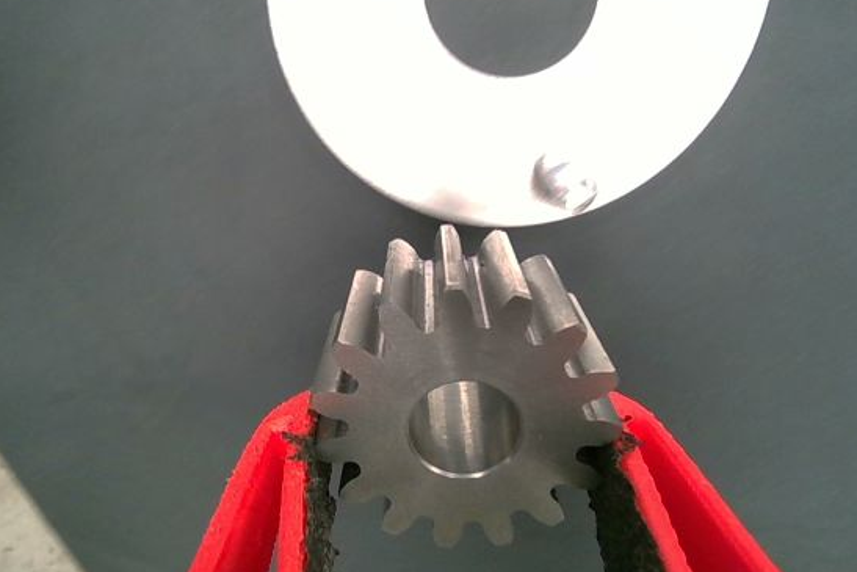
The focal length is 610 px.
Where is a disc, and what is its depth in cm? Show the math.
Pixel: (470, 146)
Endpoints: (278, 50), (751, 50)
Apparent size = 751 - 278 = 473 px
Actual size ≈ 13.6 cm
Distance = focal length × actual size / apparent size = 610 × 13.6 / 473 = 17.5 cm
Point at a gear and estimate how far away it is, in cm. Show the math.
Pixel: (461, 408)
Endpoints: (333, 461), (586, 319)
Apparent size = √((586 - 333)² + (461 - 319)²) = 290 px
Actual size ≈ 3.9 cm
Distance = focal length × actual size / apparent size = 610 × 3.9 / 290 = 8.2 cm
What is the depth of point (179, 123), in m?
0.193
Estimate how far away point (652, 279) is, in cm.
19.5
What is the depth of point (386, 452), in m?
0.083
